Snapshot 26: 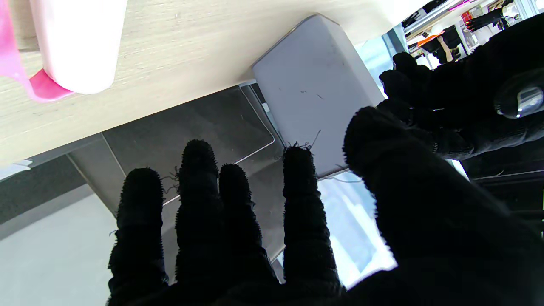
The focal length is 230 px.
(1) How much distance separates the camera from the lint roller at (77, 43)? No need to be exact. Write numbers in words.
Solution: thirteen centimetres
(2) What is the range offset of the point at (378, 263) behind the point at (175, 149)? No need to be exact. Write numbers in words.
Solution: twelve centimetres
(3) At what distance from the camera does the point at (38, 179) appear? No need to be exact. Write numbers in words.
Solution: thirty-eight centimetres
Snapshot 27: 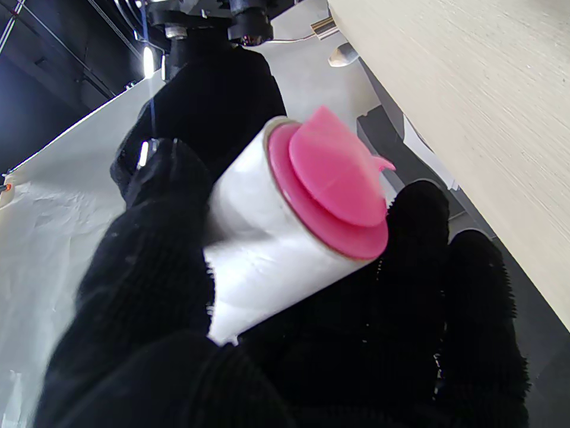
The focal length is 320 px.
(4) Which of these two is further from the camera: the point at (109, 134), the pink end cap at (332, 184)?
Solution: the point at (109, 134)
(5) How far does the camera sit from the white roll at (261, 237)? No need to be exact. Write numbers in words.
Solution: nine centimetres
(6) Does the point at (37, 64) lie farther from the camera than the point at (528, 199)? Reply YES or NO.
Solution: YES
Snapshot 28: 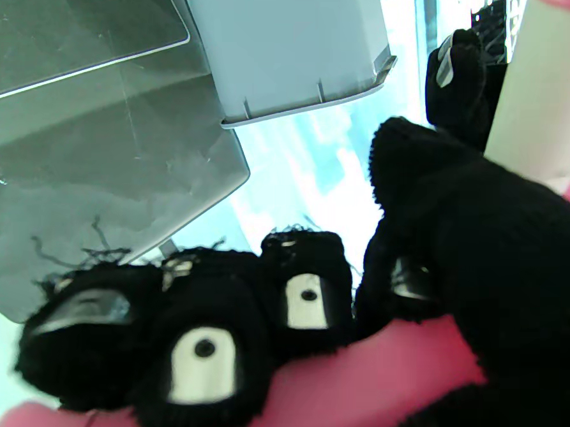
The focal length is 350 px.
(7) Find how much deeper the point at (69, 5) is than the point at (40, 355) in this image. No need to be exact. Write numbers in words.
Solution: thirty-three centimetres
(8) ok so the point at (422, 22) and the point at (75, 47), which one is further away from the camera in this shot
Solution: the point at (422, 22)
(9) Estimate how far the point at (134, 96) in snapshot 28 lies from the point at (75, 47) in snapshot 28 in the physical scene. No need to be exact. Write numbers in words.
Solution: eight centimetres
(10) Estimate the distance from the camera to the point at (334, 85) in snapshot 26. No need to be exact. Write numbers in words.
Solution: thirty-seven centimetres
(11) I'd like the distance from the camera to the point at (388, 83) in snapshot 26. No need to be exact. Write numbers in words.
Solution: twenty-one centimetres
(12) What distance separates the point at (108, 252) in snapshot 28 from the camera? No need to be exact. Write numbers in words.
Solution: forty-three centimetres
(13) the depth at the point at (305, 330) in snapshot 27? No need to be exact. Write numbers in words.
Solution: eleven centimetres
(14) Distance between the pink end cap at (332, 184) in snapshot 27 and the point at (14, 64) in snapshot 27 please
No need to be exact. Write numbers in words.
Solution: four hundred fifty-three centimetres
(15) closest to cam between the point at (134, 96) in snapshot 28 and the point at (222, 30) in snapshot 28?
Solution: the point at (222, 30) in snapshot 28
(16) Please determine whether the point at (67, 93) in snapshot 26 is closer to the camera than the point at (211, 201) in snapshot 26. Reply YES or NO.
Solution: NO
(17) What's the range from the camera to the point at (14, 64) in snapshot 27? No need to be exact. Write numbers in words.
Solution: three hundred thirty-six centimetres
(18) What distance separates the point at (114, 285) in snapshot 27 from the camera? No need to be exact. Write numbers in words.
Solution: six centimetres
